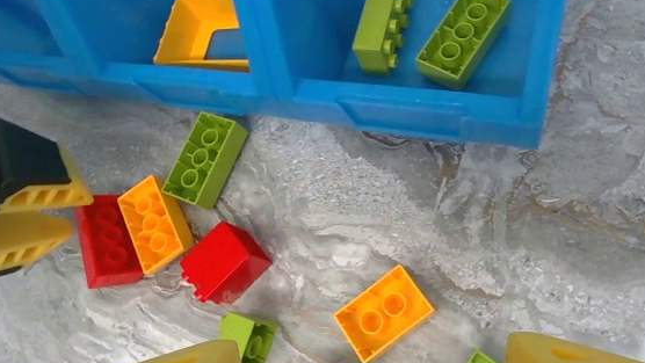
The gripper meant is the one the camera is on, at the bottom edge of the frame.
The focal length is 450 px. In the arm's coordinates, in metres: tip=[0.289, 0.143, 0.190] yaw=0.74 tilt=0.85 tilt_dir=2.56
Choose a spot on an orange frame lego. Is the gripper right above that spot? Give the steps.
Orange frame lego: at (201, 28)
Where the gripper would land: (456, 360)
Error right in the picture ≈ -0.179 m
Error up in the picture ≈ 0.254 m
Picture right, in the arm's axes = (cos(yaw), sin(yaw)) = (cos(0.74), sin(0.74)) = (0.738, 0.674)
Picture up, in the arm's axes = (-sin(yaw), cos(yaw)) = (-0.674, 0.738)
Move = error right × picture right + error up × picture up = -0.179 × (0.738, 0.674) + 0.254 × (-0.674, 0.738) = (-0.303, 0.067) m
New position = tip + move = (0.289, 0.143) + (-0.303, 0.067) = (-0.014, 0.210) m
Distance to move = √((-0.303)² + 0.067²) = 0.310 m
Lined up (within 0.02 m)? 0.310 ≥ 0.02, so no
